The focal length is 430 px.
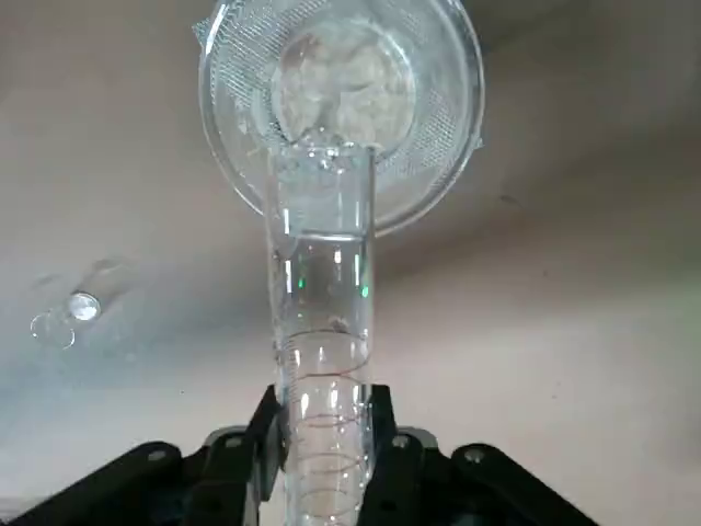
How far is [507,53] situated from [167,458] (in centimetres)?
38.2

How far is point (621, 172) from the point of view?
1.290 ft

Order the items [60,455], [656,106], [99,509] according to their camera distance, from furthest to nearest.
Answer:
[60,455]
[656,106]
[99,509]

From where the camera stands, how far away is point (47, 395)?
0.465 metres

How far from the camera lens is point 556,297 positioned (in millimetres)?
438

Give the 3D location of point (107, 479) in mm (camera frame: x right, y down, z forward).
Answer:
(-54, 47, 93)

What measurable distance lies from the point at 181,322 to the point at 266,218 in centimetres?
35.6

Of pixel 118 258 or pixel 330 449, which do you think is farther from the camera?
pixel 118 258

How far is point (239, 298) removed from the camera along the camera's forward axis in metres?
0.430

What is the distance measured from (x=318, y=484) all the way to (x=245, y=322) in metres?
0.320

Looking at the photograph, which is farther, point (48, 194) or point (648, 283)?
point (648, 283)

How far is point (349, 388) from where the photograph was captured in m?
0.131

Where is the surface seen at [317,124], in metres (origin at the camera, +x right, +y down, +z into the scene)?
(-0.021, -0.085, 0.248)

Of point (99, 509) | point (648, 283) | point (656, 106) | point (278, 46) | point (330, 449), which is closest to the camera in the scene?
point (99, 509)

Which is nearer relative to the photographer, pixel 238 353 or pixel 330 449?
pixel 330 449

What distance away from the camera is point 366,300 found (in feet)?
0.937

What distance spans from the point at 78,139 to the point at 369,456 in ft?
1.256

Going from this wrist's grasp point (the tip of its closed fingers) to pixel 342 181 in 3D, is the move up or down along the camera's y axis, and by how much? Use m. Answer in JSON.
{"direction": "up", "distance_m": 0.074}

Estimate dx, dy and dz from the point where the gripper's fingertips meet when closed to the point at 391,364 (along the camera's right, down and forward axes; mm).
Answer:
(51, 53, 306)

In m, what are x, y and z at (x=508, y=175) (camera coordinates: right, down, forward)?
(0.144, -0.086, 0.392)

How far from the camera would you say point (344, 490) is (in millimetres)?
136

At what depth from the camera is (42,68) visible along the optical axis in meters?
0.350

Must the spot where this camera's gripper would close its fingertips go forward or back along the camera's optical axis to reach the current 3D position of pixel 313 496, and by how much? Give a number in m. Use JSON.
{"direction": "back", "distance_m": 0.020}

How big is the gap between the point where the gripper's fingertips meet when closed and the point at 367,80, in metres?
0.183

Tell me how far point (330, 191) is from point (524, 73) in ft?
1.064

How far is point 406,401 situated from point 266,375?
0.160 meters

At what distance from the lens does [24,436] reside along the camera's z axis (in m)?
0.484
